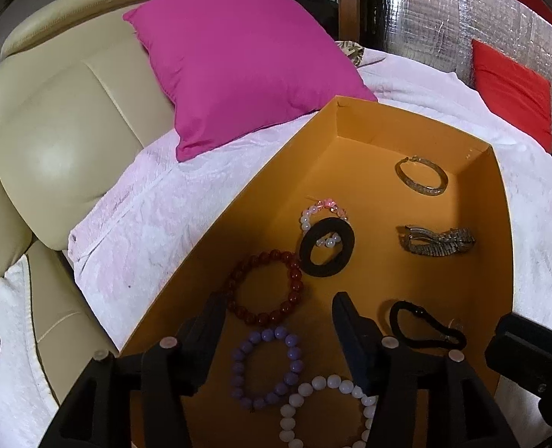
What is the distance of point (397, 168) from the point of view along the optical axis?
237 mm

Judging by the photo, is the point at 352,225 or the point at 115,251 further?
the point at 115,251

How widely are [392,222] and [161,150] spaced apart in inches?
12.64

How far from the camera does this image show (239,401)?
0.12 m

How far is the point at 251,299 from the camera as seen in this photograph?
0.17 meters

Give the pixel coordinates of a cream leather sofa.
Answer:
(64, 145)

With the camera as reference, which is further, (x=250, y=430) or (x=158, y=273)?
(x=158, y=273)

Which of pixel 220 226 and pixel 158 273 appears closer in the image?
pixel 220 226

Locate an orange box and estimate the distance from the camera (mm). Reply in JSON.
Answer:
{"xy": [354, 125], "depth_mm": 269}

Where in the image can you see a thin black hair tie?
[424,328]

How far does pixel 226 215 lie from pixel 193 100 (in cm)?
21.3

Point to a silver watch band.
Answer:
(434,240)

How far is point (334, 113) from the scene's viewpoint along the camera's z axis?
26.0cm

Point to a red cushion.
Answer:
(513,91)

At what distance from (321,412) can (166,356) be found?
0.11m

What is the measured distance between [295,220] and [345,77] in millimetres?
324

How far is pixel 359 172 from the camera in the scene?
243 millimetres

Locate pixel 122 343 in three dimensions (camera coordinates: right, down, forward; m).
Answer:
(-0.158, 0.120, 0.183)

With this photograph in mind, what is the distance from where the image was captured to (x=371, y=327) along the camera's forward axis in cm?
8.3

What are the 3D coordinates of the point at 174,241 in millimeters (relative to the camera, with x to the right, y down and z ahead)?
(-101, 16, 221)

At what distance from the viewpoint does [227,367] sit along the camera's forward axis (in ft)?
0.46

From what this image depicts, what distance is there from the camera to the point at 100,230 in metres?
0.26

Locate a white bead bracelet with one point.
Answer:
[327,419]
